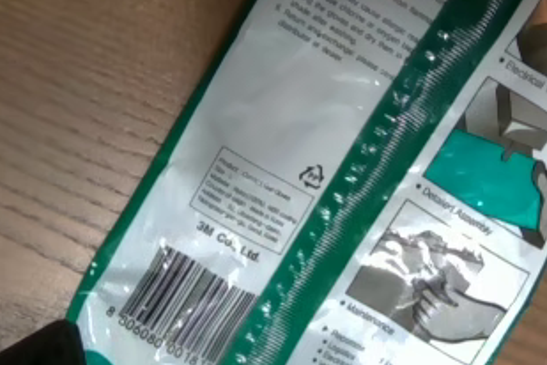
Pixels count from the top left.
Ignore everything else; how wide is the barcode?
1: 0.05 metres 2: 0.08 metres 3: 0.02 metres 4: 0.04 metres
4
